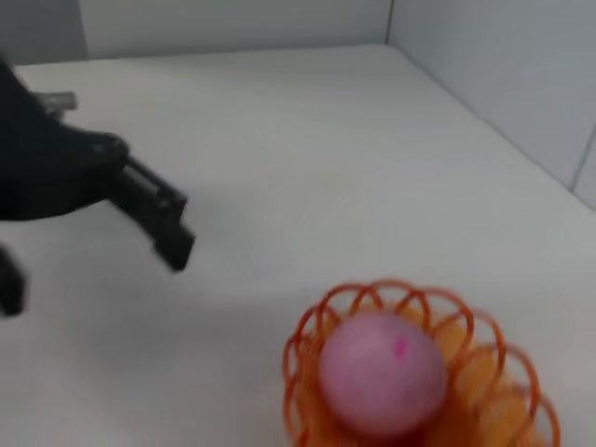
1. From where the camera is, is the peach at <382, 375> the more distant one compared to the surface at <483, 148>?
No
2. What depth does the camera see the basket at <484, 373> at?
30.6 cm
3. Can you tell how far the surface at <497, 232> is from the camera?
45.8 cm
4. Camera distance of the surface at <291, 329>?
36.6 cm
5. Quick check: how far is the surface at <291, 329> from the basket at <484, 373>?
12.2 cm
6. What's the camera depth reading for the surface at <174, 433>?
30.5 cm
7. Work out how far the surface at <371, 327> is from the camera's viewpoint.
29.3 cm
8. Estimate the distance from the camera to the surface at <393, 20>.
79.0 cm
